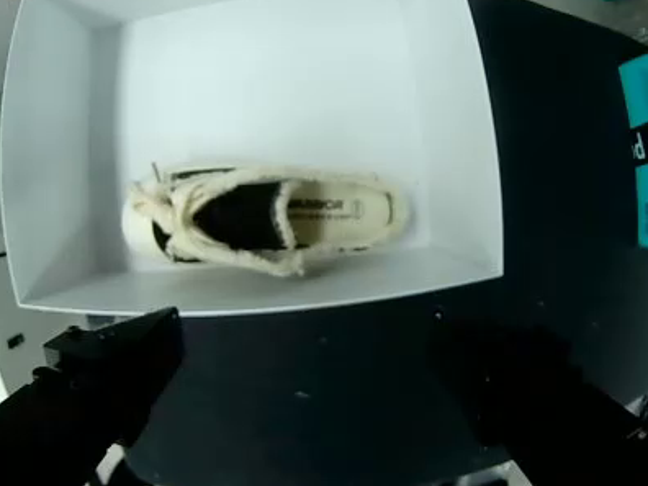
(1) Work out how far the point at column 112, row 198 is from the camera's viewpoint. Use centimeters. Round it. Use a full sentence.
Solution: The estimated depth of the point at column 112, row 198 from the camera is 33 centimeters.
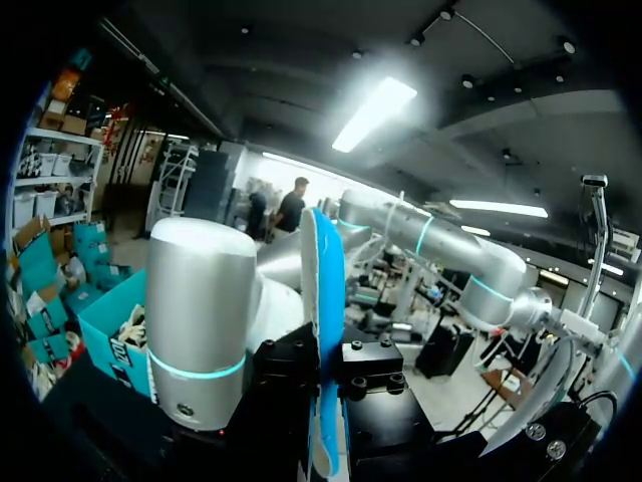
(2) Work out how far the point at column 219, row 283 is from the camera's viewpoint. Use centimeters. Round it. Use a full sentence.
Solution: The estimated depth of the point at column 219, row 283 from the camera is 12 centimeters.
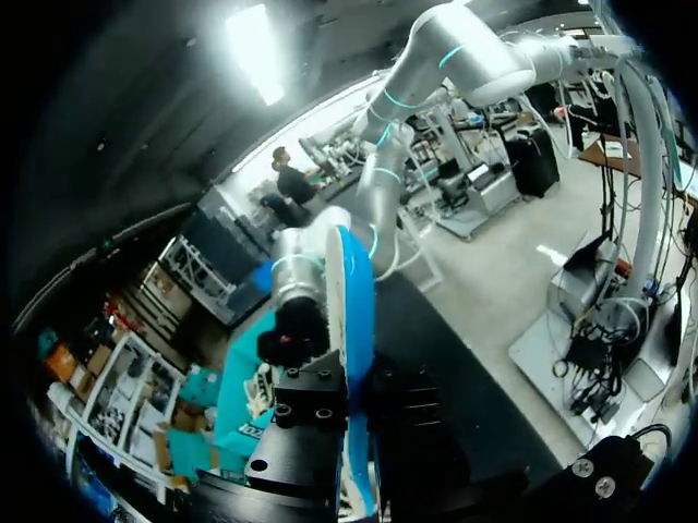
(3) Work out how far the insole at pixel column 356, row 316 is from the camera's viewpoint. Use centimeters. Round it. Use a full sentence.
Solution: The estimated depth of the insole at pixel column 356, row 316 from the camera is 9 centimeters.
